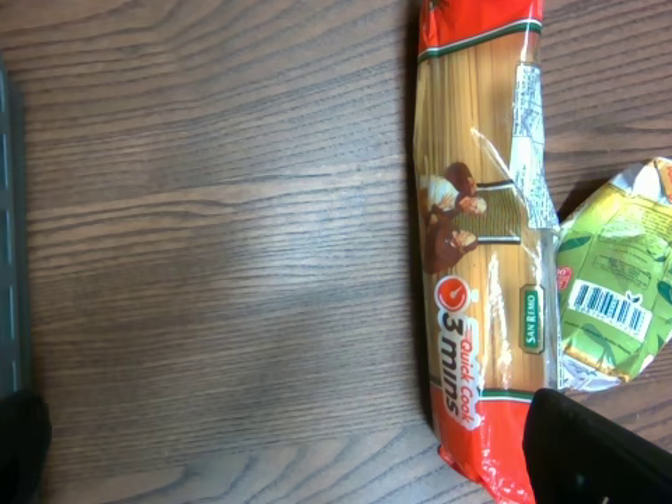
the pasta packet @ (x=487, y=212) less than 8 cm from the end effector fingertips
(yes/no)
no
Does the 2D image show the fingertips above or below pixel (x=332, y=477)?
above
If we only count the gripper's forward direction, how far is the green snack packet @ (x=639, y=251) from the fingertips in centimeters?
14.1 cm
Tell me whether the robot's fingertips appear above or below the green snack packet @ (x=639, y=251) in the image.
below
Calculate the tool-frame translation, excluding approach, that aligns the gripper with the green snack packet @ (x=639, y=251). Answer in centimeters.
right 18.8 cm, then down 3.0 cm
